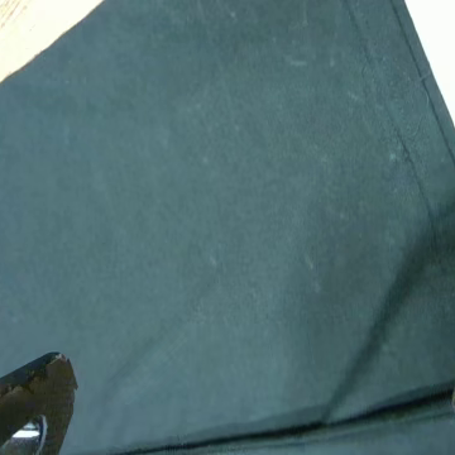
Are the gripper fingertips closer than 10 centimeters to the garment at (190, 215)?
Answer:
no
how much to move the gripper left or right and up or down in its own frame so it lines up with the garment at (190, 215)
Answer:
left 4.5 centimeters and down 2.4 centimeters
